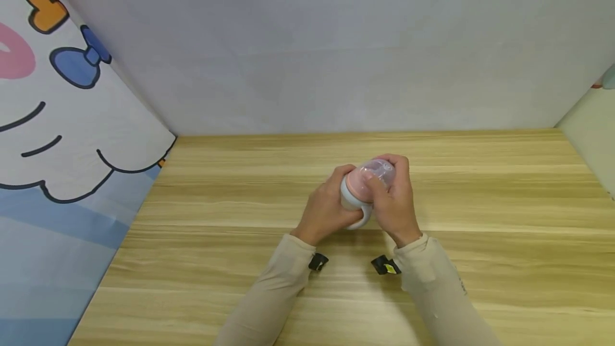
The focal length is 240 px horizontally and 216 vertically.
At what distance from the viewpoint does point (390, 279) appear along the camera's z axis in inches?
17.17

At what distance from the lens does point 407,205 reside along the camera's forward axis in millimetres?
338

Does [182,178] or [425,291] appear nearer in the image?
[425,291]

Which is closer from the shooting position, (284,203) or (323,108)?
(284,203)

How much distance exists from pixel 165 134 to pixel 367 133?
1.788 feet

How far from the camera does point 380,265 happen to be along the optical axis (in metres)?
0.39

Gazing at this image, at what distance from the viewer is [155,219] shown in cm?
55.8

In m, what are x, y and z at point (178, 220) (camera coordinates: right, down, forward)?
(-0.300, 0.116, 0.553)

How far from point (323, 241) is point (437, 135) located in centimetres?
39.1

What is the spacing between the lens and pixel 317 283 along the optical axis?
0.44 meters

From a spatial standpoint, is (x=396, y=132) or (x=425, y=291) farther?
(x=396, y=132)

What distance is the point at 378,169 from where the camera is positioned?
37.2 centimetres

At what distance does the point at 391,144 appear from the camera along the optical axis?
1.998 ft

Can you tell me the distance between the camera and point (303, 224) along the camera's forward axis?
403 millimetres

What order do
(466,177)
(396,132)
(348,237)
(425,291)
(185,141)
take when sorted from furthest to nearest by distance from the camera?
1. (185,141)
2. (396,132)
3. (466,177)
4. (348,237)
5. (425,291)

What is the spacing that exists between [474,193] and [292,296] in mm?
435

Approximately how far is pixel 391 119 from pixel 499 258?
15.04 inches

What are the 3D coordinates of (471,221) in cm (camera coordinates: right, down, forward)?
(31.5, 10.3, 48.2)

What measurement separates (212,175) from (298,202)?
0.788ft

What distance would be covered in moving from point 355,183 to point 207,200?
1.229ft

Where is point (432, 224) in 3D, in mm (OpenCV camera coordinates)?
(243, 112, 492)

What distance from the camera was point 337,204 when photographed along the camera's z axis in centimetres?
39.0

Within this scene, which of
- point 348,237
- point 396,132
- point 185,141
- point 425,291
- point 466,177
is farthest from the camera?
point 185,141
